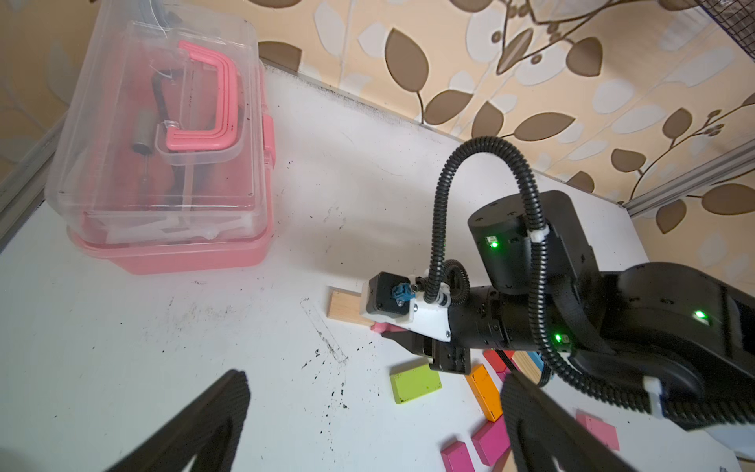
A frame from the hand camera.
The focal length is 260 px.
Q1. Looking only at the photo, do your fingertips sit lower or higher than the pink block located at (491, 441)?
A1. higher

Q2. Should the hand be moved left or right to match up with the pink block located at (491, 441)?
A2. right

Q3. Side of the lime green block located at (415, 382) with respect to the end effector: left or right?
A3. right

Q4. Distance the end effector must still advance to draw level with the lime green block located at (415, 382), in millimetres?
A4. 146

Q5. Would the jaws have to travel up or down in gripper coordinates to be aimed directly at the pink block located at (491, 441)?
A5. down

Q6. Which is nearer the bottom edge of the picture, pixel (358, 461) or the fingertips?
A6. pixel (358, 461)

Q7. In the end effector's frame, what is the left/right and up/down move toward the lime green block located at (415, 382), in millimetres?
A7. right by 47 / down by 205

